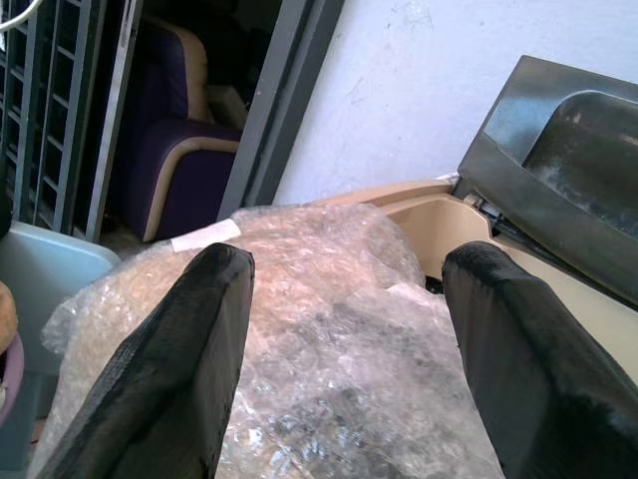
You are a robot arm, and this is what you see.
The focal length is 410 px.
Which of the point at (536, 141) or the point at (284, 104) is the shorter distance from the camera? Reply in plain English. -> The point at (536, 141) sits closer.
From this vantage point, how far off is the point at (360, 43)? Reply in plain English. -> Approximately 0.647 metres.
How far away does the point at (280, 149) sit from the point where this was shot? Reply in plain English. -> It's roughly 0.759 metres from the lens.
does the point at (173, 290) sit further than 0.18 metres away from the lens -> no
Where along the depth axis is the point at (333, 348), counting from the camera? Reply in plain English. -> The point at (333, 348) sits about 0.164 metres away.
